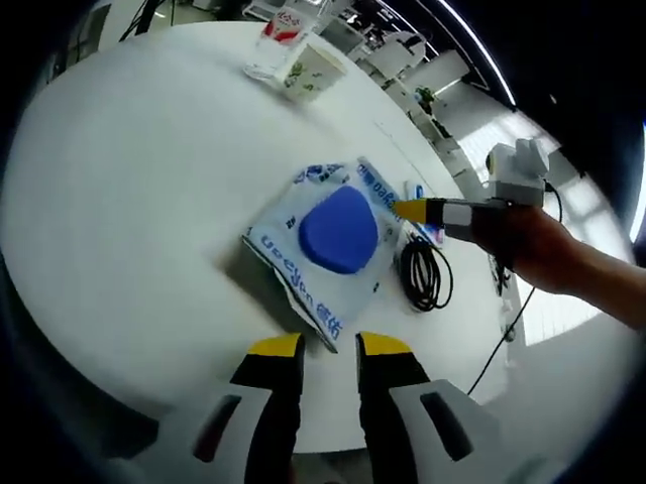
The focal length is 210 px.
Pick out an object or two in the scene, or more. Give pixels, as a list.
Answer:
- coiled black cable (425, 274)

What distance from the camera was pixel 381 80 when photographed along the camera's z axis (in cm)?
220.8

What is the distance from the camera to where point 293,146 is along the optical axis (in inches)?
8.45

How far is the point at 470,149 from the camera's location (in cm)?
330.9

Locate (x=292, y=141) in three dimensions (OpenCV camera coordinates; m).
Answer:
(-0.043, -0.110, 0.217)

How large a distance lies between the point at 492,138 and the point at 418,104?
6.187ft

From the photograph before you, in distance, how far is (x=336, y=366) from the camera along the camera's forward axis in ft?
0.498

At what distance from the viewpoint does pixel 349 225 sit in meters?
0.210

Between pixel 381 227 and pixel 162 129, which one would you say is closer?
pixel 162 129

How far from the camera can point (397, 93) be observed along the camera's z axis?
8.042 ft

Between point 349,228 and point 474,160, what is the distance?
4261mm

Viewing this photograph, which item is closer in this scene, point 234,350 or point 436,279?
point 234,350

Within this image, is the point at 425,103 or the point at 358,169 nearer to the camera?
the point at 358,169

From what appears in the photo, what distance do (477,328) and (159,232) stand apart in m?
0.697

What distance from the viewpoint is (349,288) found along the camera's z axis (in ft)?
0.604

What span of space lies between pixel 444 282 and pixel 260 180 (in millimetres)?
366

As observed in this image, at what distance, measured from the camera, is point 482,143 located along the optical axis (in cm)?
310.4

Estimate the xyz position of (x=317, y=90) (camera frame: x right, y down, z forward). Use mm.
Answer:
(-17, -197, 230)
